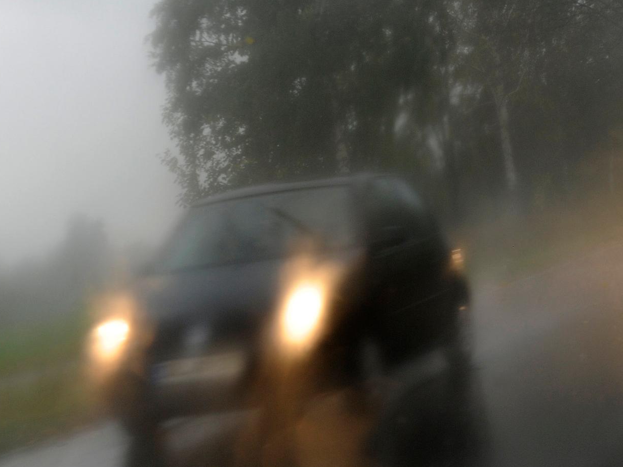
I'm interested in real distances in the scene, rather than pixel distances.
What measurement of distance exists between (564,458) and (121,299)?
3602 millimetres

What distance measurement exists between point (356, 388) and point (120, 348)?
64.1 inches

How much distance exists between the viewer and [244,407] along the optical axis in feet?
23.8

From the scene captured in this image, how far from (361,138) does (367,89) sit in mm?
1488

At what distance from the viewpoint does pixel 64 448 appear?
824 cm

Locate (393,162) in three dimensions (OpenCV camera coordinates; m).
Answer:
(2.42, -2.08, 32.46)

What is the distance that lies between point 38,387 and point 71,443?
2.30m

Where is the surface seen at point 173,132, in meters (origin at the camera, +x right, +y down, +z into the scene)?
(-4.31, -3.19, 35.71)

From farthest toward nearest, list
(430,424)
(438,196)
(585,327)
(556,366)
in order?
(438,196), (585,327), (556,366), (430,424)

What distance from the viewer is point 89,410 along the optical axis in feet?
31.3

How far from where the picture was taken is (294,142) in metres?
32.7

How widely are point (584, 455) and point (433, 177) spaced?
27.5 meters

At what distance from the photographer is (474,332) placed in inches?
447

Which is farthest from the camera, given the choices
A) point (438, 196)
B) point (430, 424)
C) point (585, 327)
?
point (438, 196)

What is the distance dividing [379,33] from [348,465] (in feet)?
91.6

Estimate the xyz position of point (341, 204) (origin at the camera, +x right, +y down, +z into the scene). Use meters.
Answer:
(0.23, -0.23, 8.62)

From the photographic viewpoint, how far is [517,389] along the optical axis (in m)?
8.02

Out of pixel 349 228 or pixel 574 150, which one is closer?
pixel 349 228

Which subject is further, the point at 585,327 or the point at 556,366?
the point at 585,327

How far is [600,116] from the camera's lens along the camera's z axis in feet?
114

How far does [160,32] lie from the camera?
118 feet

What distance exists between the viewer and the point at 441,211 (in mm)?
32117

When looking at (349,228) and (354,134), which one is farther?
(354,134)
